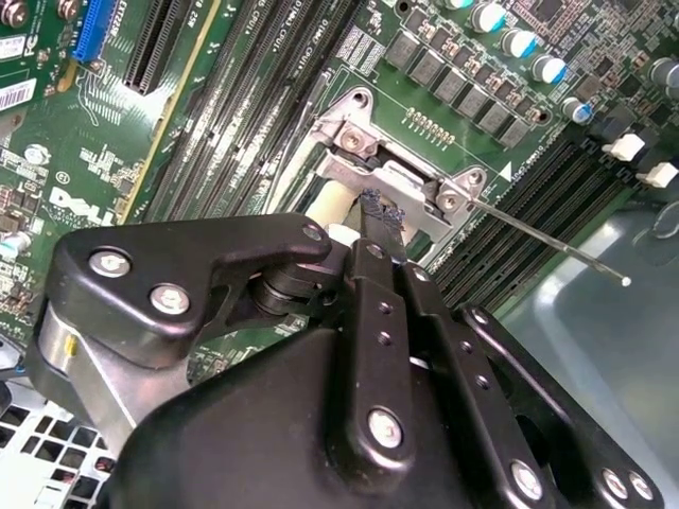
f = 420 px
Please determine how far apart the spot at x=479, y=48 and the spot at x=514, y=311 are. Answer in m. Round it.
approx 0.12 m
How far does the spot at x=563, y=140 sit from the spot at x=117, y=156 (m)? Round it.
Close to 0.17 m.
i need the depth for the spot at x=117, y=156
Answer in m. Round it.
0.16 m from the camera.
Is the spot at x=202, y=302 or the spot at x=400, y=48 the nearer one?
That would be the spot at x=202, y=302.
Distance of the spot at x=500, y=265 relative to the spot at x=400, y=48 (m)? Round it.
I'd say 0.10 m.
